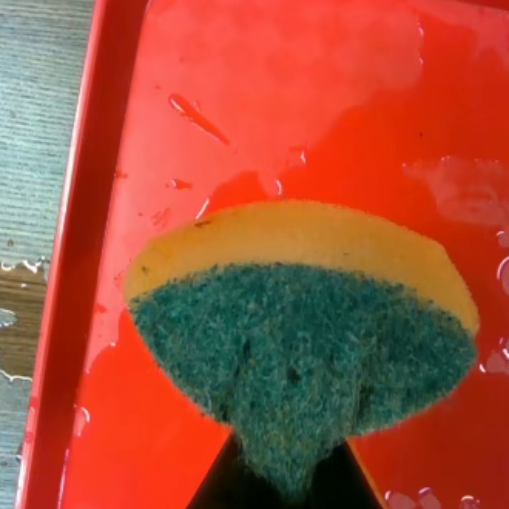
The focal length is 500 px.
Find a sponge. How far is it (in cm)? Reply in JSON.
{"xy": [304, 310], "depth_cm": 7.2}
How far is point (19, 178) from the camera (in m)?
0.202
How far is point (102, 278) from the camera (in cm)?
20.2
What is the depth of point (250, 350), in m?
0.073
